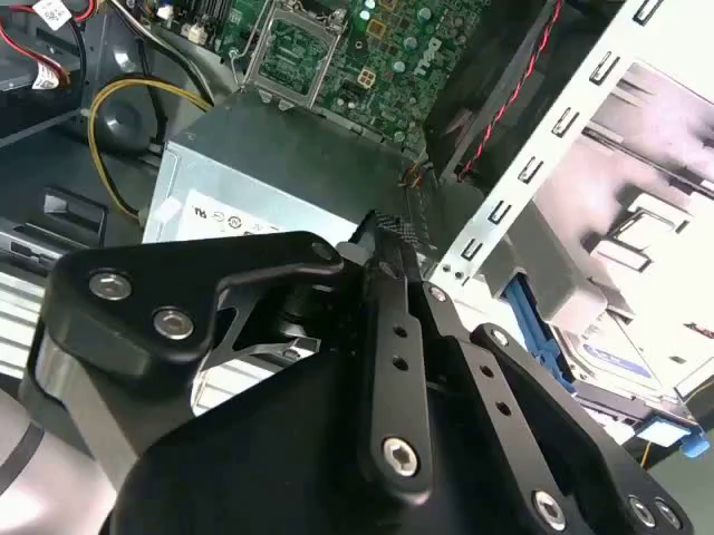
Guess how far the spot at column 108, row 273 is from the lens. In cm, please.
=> The spot at column 108, row 273 lies at roughly 7.6 cm from the camera.
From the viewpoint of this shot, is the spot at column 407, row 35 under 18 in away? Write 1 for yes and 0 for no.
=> 1
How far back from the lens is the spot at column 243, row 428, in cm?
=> The spot at column 243, row 428 appears at a camera distance of 6.5 cm.
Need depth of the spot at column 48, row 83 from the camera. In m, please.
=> From the lens, the spot at column 48, row 83 is about 0.270 m away.
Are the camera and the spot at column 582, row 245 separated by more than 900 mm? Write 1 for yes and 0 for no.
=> 0
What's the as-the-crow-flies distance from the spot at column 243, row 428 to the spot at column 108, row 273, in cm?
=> The spot at column 243, row 428 and the spot at column 108, row 273 are 3.6 cm apart.
